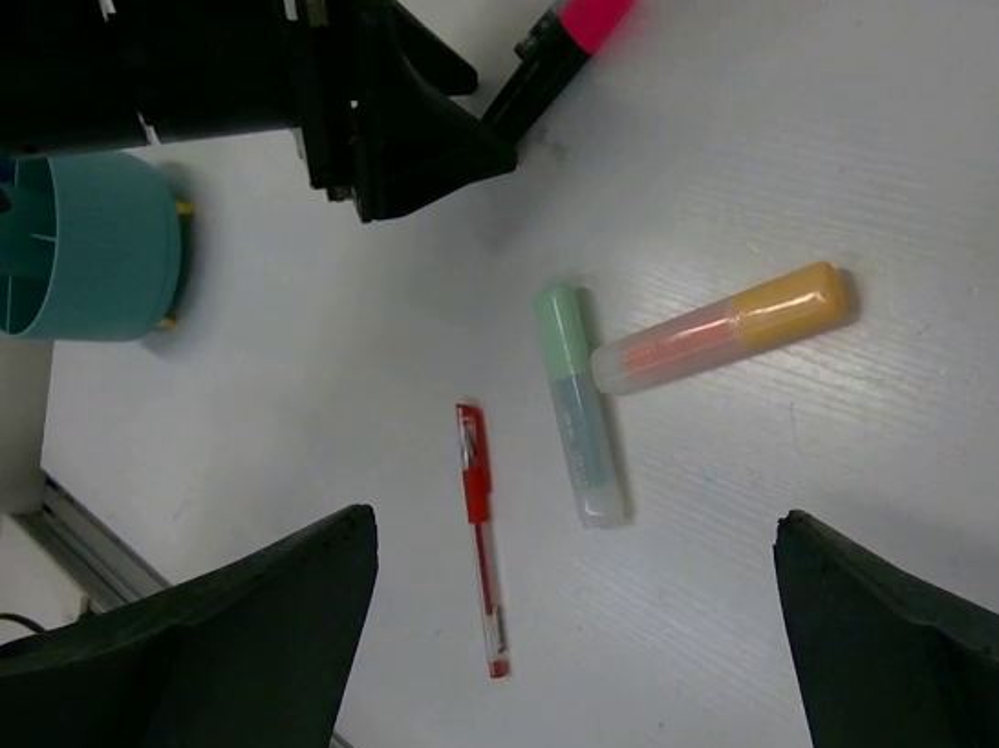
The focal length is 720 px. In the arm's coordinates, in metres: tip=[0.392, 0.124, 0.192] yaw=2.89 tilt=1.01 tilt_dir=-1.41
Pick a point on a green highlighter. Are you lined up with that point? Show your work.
Green highlighter: at (580, 410)
Going straight down, the gripper lands at: (819, 485)
Gap right in the image ≈ -0.109 m
Gap up in the image ≈ 0.033 m
Image right, in the arm's axes = (cos(yaw), sin(yaw)) = (cos(2.89), sin(2.89)) = (-0.969, 0.249)
Image up, in the arm's axes = (-sin(yaw), cos(yaw)) = (-0.249, -0.969)
Move = gap right × image right + gap up × image up = -0.109 × (-0.969, 0.249) + 0.033 × (-0.249, -0.969) = (0.097, -0.059) m
New position = tip + move = (0.392, 0.124) + (0.097, -0.059) = (0.489, 0.065) m
Length of the move = √(0.097² + (-0.059)²) = 0.114 m
Lined up (within 0.02 m)? 0.114 ≥ 0.02, so no
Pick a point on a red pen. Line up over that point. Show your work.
Red pen: at (480, 529)
Going straight down, the gripper lands at: (819, 485)
Gap right in the image ≈ -0.183 m
Gap up in the image ≈ -0.030 m
Image right, in the arm's axes = (cos(yaw), sin(yaw)) = (cos(2.89), sin(2.89)) = (-0.969, 0.249)
Image up, in the arm's axes = (-sin(yaw), cos(yaw)) = (-0.249, -0.969)
Move = gap right × image right + gap up × image up = -0.183 × (-0.969, 0.249) + (-0.030) × (-0.249, -0.969) = (0.185, -0.016) m
New position = tip + move = (0.392, 0.124) + (0.185, -0.016) = (0.577, 0.108) m
Length of the move = √(0.185² + (-0.016)²) = 0.186 m
Lined up before moving (within 0.02 m)? 0.186 ≥ 0.02, so no
